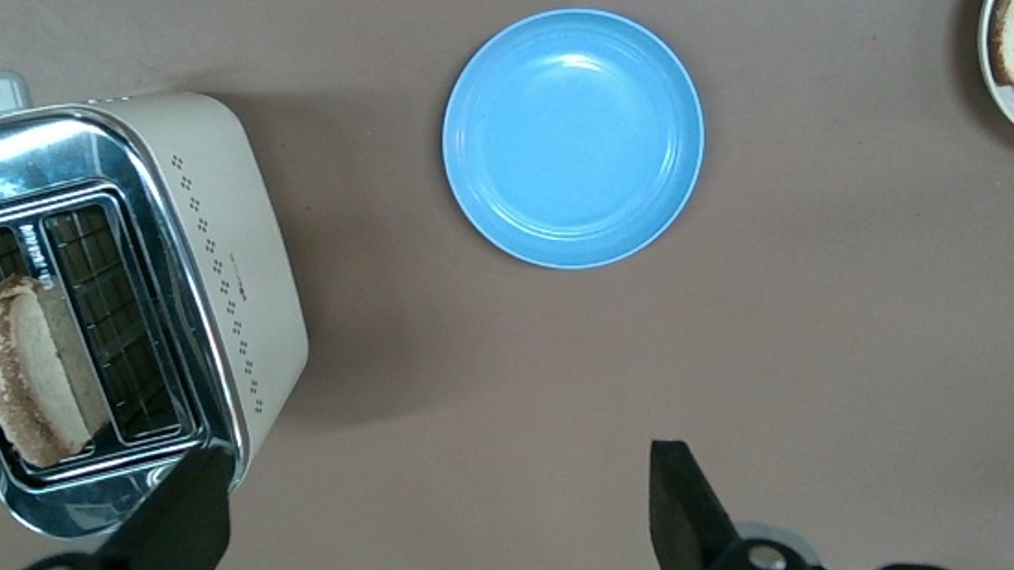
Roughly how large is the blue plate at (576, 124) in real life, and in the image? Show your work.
True size ≈ 20.0 cm
Edges: (443, 139), (703, 139)
Apparent size = 703 - 443 = 260 px
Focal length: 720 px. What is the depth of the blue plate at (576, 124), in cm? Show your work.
Depth = focal length * true size / apparent size = 720 * 20.0 / 260 = 55.4 cm
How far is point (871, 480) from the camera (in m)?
0.626
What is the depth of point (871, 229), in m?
0.586
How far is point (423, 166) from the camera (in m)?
0.569
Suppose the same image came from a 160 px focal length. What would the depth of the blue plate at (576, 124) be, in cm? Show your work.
Depth = focal length * true size / apparent size = 160 * 20.0 / 260 = 12.3 cm
